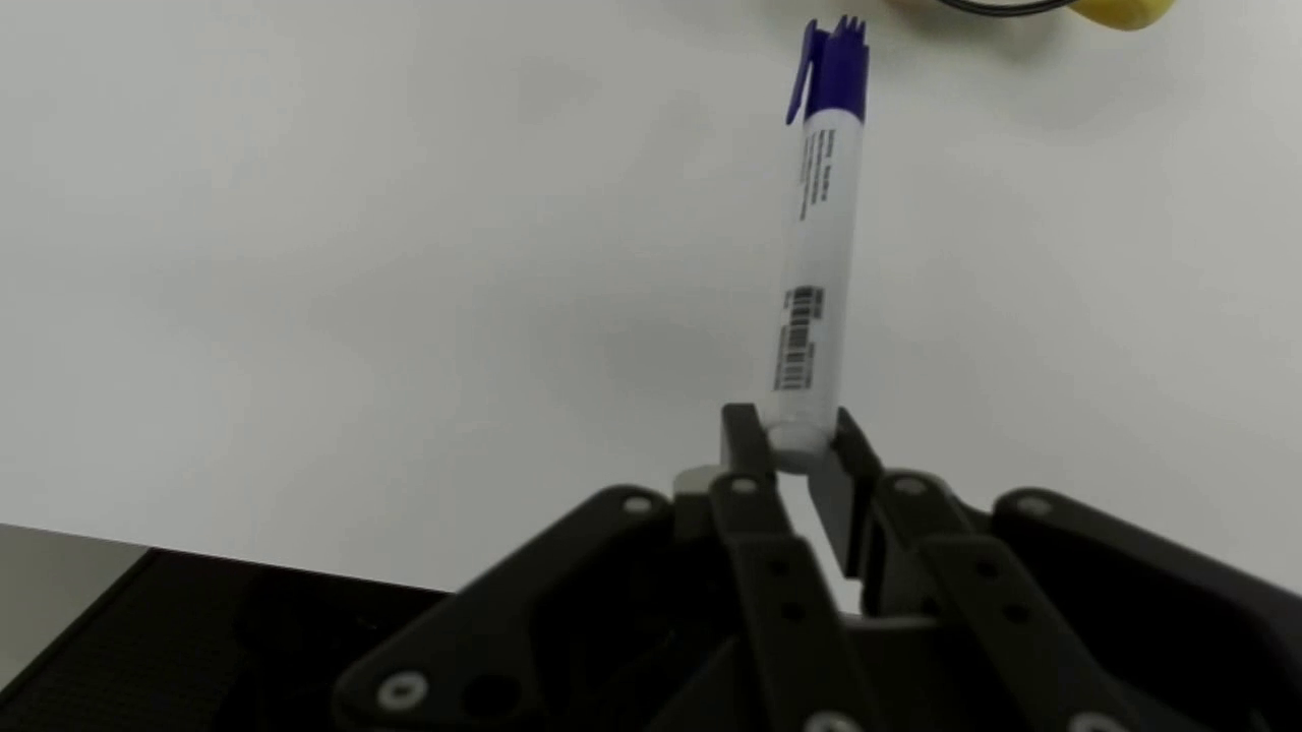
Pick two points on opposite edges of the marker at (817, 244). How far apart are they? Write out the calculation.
True size ≈ 1.4 cm
Opposite edges: (790, 242), (852, 248)
Size in the image = sqrt((852 - 790)^2 + (248 - 242)^2) = 62 px
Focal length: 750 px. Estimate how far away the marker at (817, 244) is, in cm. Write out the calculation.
Distance = focal length * true size / size in the image = 750 * 1.4 / 62 = 16.9 cm
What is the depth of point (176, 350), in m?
0.386
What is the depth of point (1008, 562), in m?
0.099
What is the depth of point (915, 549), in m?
0.105
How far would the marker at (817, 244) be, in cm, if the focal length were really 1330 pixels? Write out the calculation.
Distance = focal length * true size / size in the image = 1330 * 1.4 / 62 = 30.0 cm
